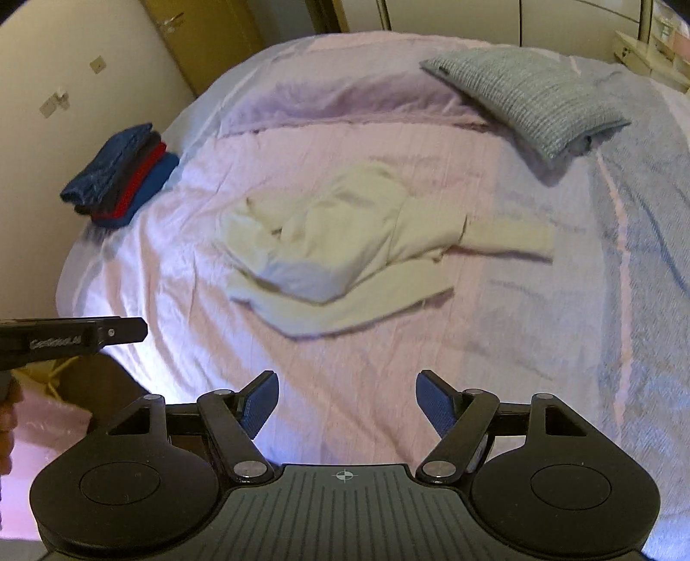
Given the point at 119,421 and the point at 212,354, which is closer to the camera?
the point at 119,421

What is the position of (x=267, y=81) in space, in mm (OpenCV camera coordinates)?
(-216, -650, 788)

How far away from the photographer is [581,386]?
0.333 m

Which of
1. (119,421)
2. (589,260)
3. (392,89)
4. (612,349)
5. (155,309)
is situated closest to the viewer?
(119,421)

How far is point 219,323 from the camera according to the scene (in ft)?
1.668

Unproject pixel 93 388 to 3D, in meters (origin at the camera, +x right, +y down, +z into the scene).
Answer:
(-1.214, 0.437, 1.207)

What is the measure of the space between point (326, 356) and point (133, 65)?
2.255 meters

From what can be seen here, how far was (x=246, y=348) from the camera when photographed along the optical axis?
1.559 ft

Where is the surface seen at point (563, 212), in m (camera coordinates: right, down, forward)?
(0.415, -0.160, 0.478)

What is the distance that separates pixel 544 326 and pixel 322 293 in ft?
1.072

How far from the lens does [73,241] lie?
141.1 centimetres

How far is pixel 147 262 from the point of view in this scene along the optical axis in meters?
0.638

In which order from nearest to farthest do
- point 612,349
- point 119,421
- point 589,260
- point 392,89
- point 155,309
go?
point 119,421 < point 612,349 < point 589,260 < point 155,309 < point 392,89

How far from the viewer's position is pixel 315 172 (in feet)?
2.224

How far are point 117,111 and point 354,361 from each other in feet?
6.996

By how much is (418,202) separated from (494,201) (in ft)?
0.480

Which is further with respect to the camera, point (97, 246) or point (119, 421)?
point (97, 246)

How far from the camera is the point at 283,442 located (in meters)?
0.402

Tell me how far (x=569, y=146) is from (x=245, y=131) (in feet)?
2.798

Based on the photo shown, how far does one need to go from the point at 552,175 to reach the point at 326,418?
24.26 inches

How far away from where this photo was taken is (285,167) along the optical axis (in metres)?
0.716

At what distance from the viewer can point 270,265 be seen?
463 mm
